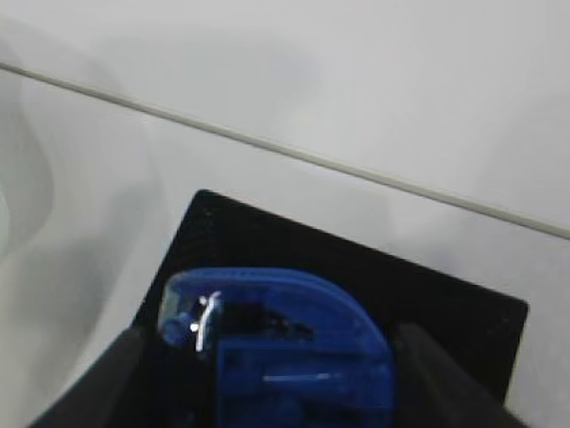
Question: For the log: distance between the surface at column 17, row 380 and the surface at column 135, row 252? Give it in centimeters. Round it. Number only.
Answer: 6

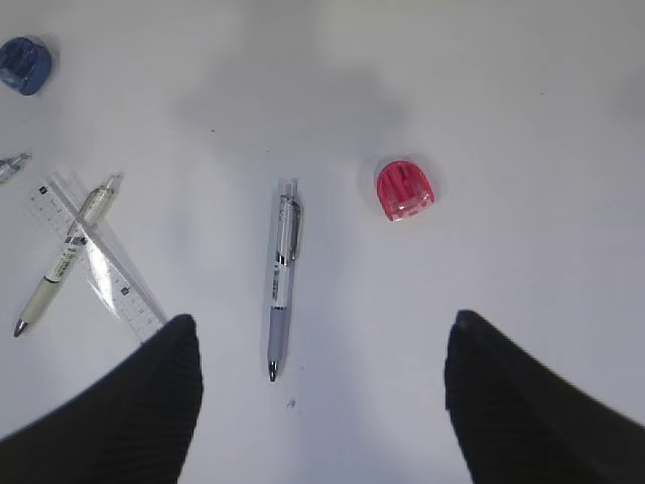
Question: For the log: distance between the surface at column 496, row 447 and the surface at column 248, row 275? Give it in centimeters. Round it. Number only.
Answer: 30

